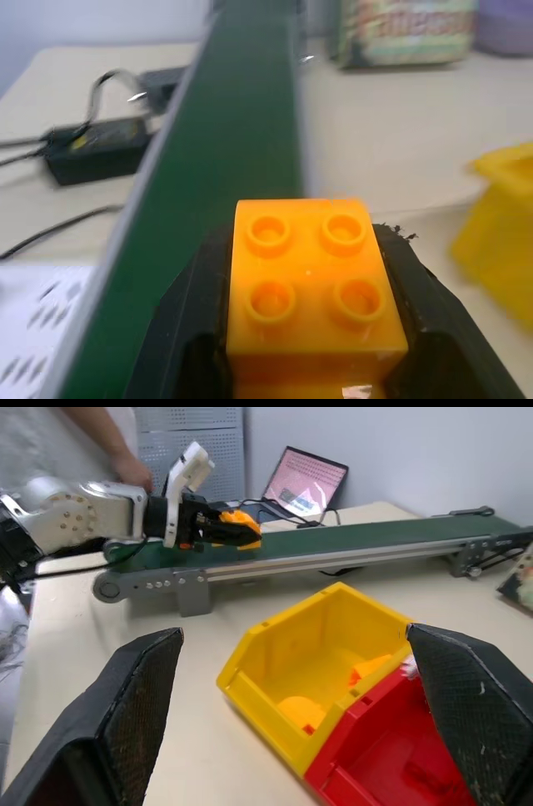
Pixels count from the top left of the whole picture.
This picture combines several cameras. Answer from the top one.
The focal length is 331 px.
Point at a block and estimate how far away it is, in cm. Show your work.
Position in the image: (309, 287)
Edges: (229, 299), (393, 299)
Size in the image = 393 − 229 = 164 px
True size ≈ 3.2 cm
Depth = focal length × true size ÷ size in the image = 331 × 3.2 ÷ 164 = 6.5 cm
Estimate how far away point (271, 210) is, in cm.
8.1
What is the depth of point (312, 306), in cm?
6.3
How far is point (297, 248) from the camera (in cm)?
7.2
